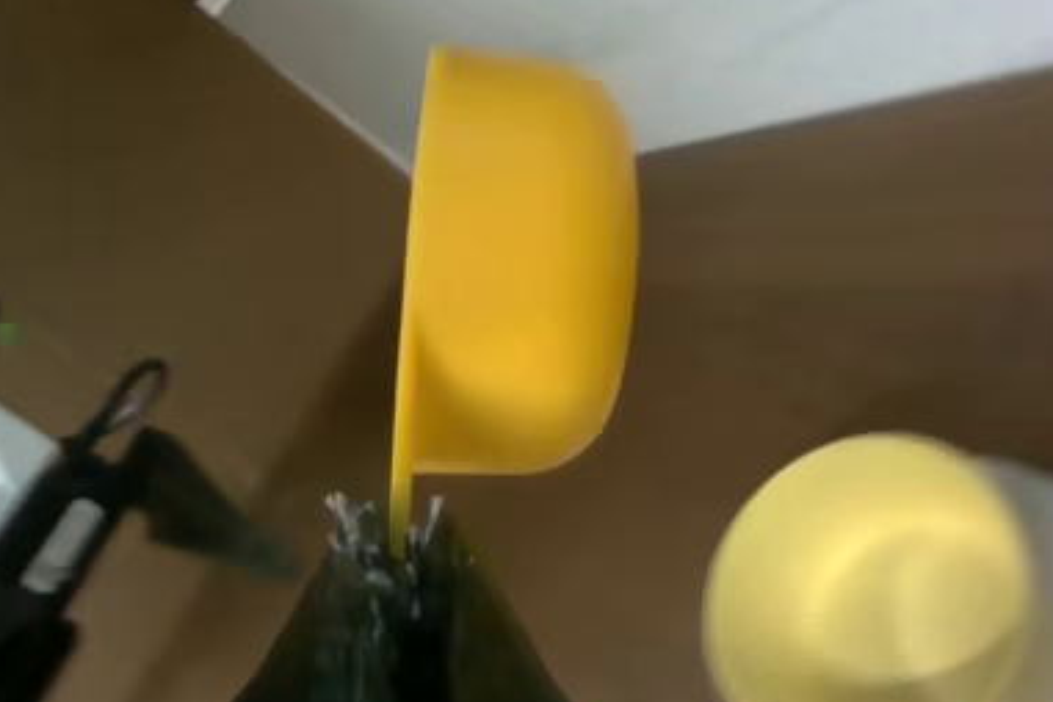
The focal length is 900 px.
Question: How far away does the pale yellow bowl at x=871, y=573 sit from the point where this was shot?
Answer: About 14.1 inches.

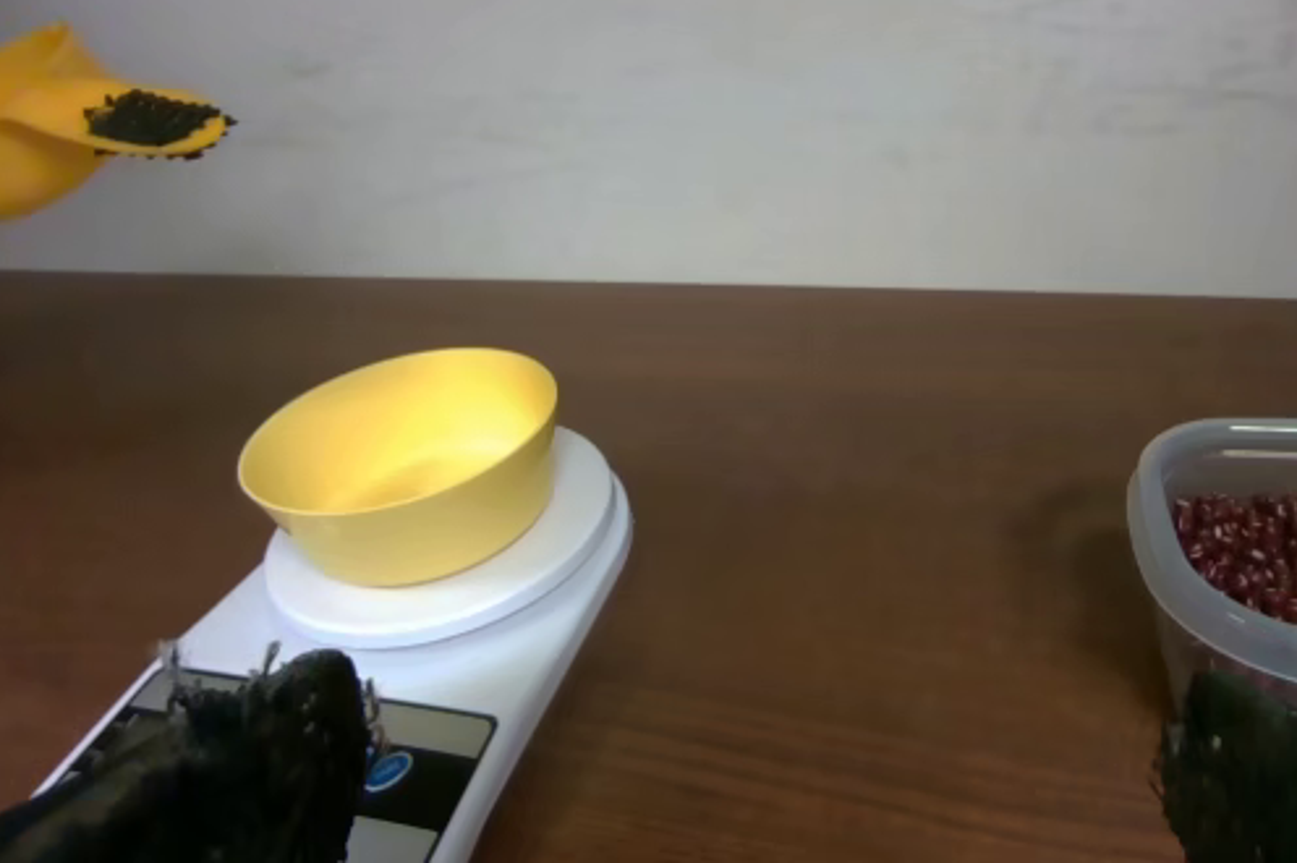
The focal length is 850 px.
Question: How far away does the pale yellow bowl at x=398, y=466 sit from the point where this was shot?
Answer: About 15.1 inches.

